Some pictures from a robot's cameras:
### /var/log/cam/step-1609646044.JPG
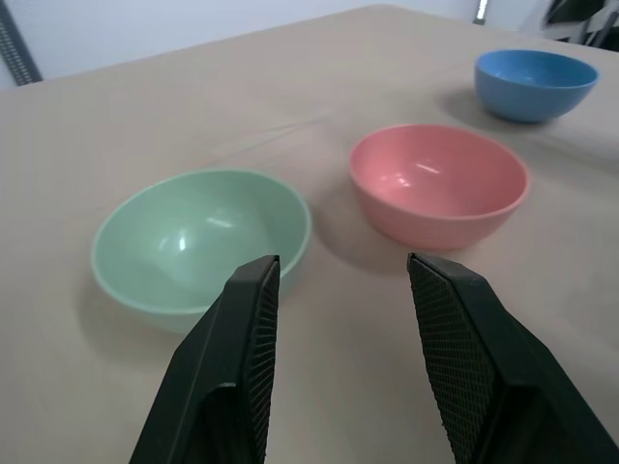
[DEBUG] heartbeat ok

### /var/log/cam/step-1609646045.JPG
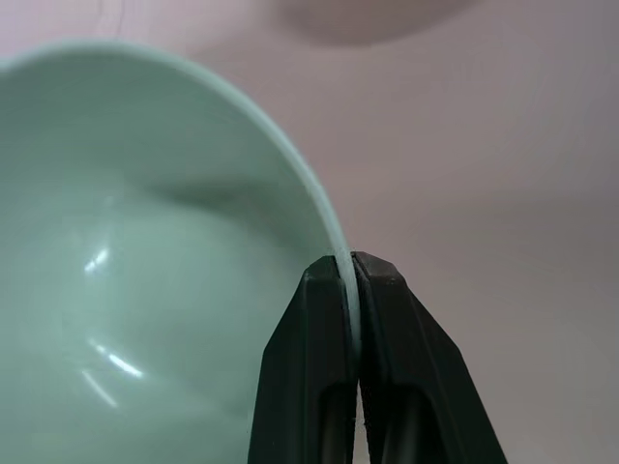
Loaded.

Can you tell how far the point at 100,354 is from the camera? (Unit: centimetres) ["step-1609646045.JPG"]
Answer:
about 13.3 centimetres
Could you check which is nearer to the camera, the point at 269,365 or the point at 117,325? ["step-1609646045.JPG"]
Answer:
the point at 269,365
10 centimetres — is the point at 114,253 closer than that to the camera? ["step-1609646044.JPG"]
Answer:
no
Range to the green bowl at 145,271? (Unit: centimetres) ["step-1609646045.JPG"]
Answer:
about 12.8 centimetres
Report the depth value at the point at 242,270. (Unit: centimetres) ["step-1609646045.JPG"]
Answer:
about 12.0 centimetres
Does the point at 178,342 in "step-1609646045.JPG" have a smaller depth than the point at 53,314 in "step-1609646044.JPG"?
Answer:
yes
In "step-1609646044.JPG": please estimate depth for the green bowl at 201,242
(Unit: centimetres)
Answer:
about 29.4 centimetres
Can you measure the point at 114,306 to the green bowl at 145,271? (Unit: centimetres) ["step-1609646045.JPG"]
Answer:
about 1.8 centimetres
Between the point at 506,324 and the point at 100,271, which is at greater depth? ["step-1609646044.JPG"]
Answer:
the point at 100,271
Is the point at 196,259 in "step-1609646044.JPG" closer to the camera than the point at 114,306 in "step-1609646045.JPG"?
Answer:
no
